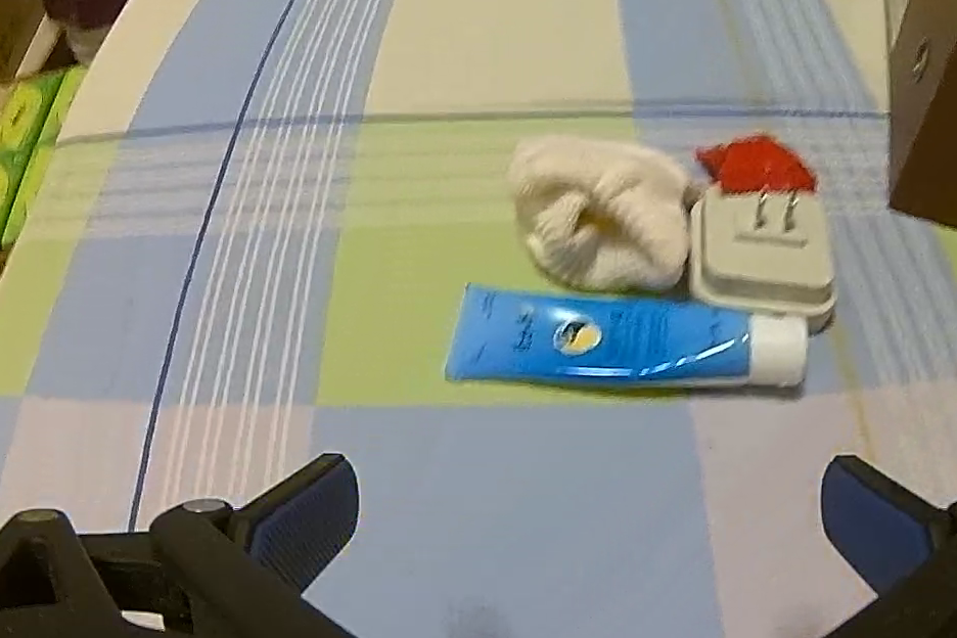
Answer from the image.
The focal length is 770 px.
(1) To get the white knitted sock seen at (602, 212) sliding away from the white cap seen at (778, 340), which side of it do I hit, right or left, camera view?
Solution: right
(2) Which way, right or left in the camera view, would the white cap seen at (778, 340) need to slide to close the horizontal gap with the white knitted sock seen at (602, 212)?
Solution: left
